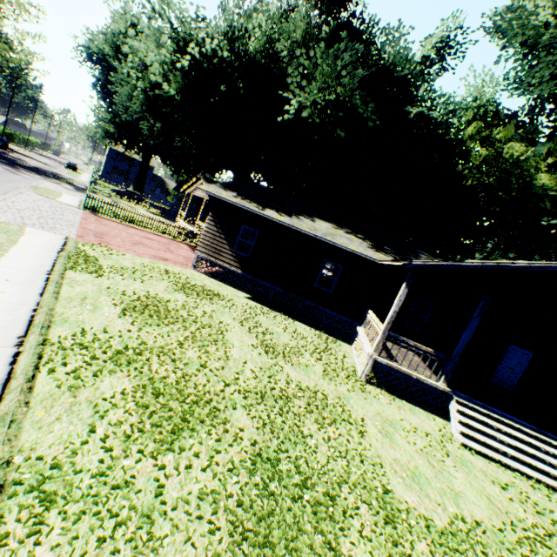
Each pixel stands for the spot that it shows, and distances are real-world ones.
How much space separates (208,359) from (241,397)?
1.57 metres

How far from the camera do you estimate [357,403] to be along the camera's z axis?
8.37 meters

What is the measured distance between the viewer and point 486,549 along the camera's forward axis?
4910mm

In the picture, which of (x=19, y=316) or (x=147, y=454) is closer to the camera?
(x=147, y=454)

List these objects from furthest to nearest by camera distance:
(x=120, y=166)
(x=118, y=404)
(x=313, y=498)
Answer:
(x=120, y=166)
(x=118, y=404)
(x=313, y=498)

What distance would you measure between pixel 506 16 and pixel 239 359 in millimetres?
39260

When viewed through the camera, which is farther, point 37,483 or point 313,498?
point 313,498

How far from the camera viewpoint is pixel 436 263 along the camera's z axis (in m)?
8.92

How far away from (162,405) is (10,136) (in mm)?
86938

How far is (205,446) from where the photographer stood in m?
4.55

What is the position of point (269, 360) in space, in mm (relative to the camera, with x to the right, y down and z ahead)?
(-288, 2593, 8781)

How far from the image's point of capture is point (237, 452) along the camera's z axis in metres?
4.78

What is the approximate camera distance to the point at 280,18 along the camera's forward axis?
19.8m

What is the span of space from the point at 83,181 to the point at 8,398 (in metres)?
52.0

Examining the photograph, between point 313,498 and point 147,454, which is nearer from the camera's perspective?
point 147,454

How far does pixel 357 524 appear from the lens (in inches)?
172

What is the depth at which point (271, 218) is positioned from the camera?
1418 centimetres

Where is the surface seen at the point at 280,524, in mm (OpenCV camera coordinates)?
(30, 3376, 3824)

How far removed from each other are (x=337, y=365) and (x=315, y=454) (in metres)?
5.42

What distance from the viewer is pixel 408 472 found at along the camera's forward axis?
20.2 feet

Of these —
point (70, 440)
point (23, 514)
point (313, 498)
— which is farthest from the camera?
point (313, 498)

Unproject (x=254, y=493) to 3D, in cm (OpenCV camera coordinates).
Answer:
(-36, 321, 415)

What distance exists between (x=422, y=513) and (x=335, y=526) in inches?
84.0
